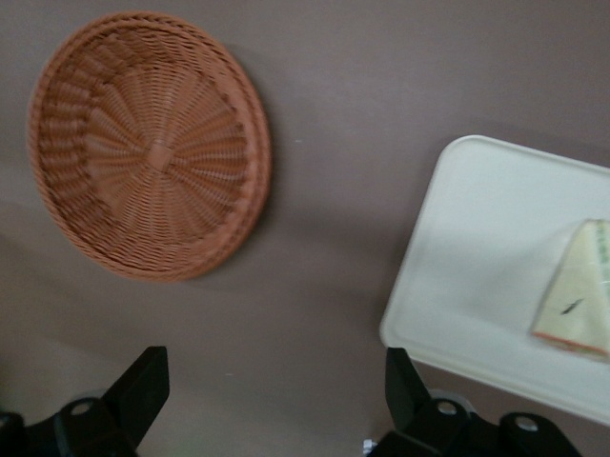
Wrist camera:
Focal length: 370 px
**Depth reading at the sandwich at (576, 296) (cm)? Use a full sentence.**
The sandwich at (576, 296) sits 39.8 cm from the camera.

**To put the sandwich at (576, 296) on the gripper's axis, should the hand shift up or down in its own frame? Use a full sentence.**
In gripper coordinates, pointing straight at the sandwich at (576, 296) requires the gripper to move down.

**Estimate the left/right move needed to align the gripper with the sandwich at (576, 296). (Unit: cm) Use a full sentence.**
The side-to-side move that centers the gripper on the sandwich at (576, 296) is 30.5 cm to the right.

